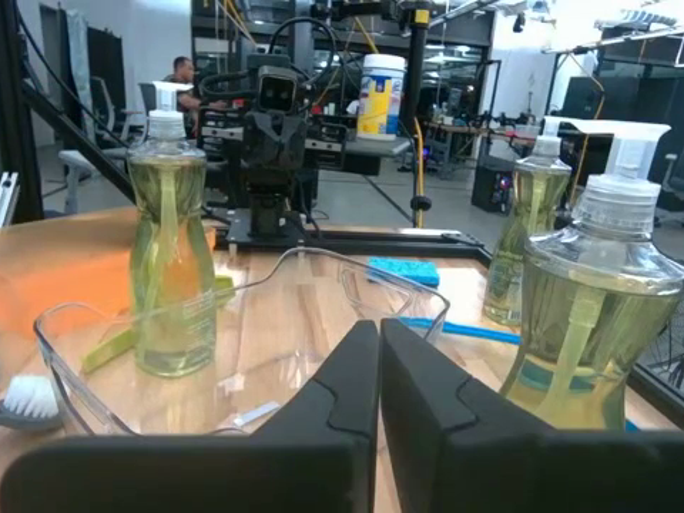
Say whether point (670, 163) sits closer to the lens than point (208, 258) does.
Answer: No.
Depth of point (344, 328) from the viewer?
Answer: 52.9cm.
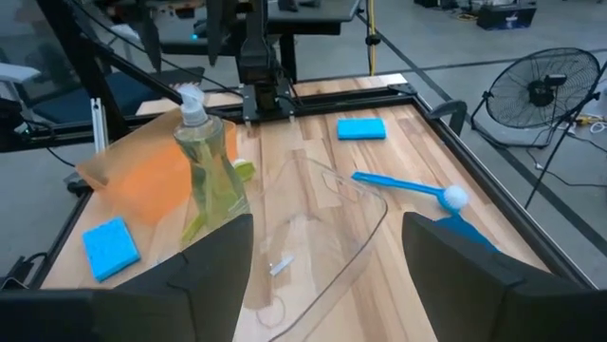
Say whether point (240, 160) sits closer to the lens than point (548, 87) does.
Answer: Yes.
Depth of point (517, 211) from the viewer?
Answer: 48.3cm.
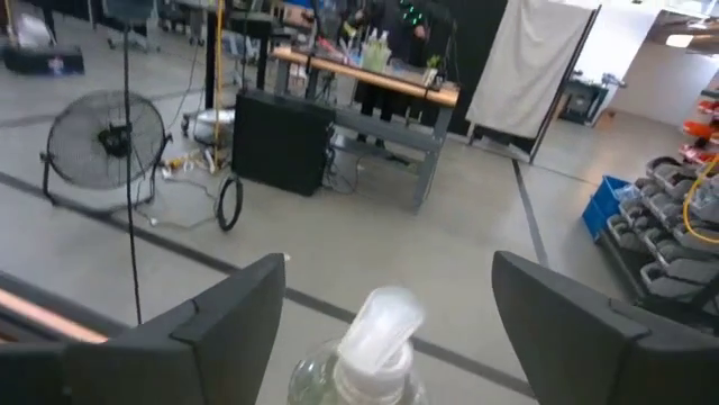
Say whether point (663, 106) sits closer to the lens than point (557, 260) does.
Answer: No.
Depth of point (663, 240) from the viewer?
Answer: 217.2cm.
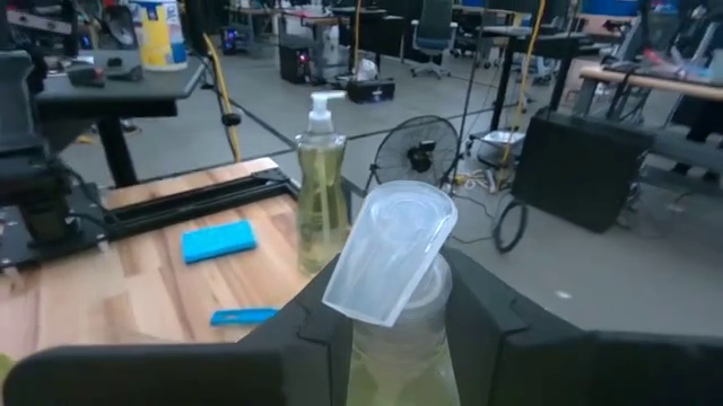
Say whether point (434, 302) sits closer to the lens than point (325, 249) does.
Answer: Yes.
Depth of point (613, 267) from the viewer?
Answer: 187.0cm.
